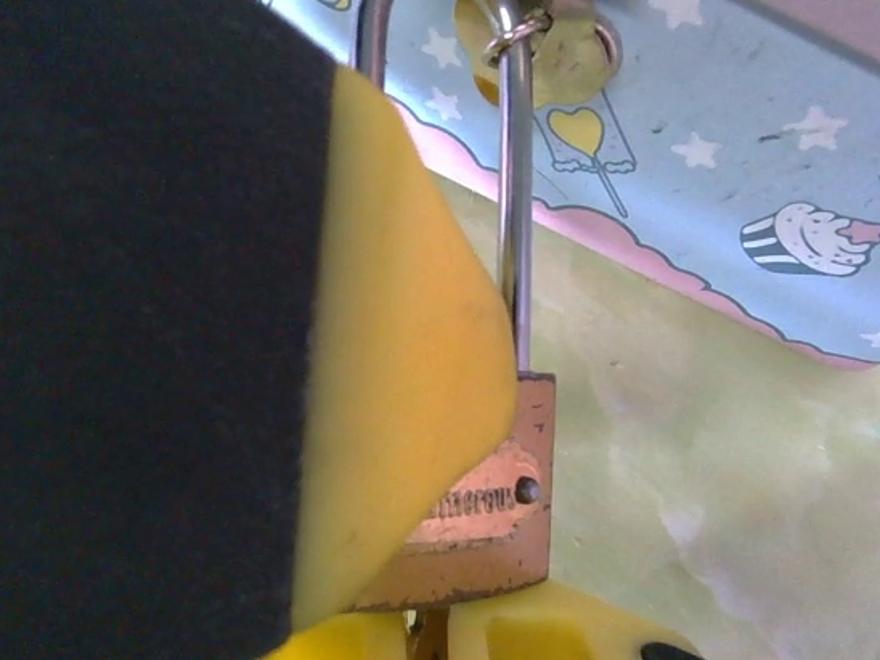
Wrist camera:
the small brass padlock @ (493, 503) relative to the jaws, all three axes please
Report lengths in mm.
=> right 7 / up 27 / back 15
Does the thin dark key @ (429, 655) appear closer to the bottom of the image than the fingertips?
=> yes
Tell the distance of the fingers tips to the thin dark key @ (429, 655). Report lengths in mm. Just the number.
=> 20
